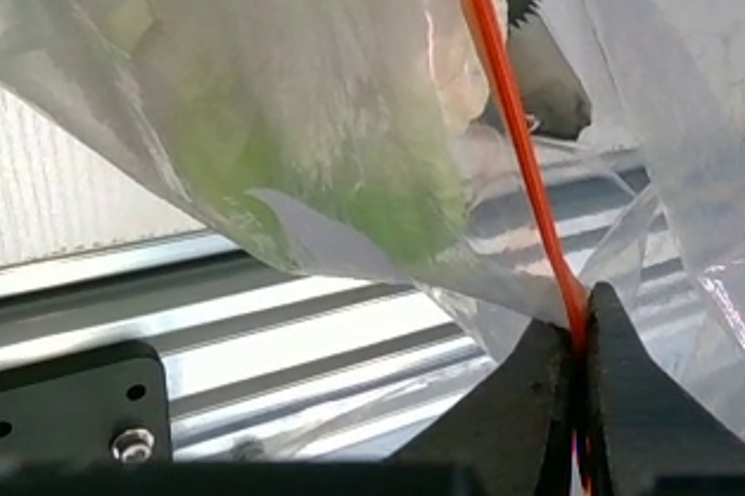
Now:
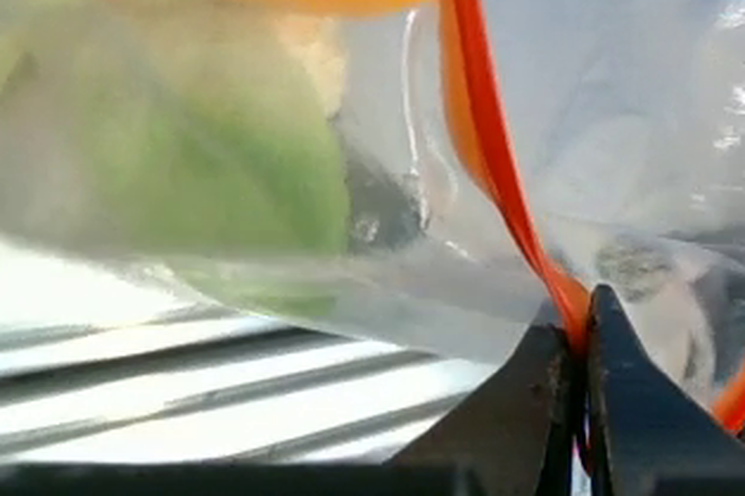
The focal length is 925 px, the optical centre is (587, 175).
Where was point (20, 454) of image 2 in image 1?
[207, 343]
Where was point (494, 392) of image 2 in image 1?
on the gripper
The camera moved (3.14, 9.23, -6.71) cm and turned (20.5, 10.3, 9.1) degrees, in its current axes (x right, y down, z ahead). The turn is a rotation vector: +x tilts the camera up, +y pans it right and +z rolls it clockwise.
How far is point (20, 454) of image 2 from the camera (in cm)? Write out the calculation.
Same point in image 1: (207, 343)
Lens distortion: too large to triangulate
Depth by eye ≈ 32.3 cm
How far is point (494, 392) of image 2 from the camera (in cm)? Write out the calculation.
Same point in image 1: it moves with the camera, so can't triangulate
Depth by eye ≈ 9.9 cm
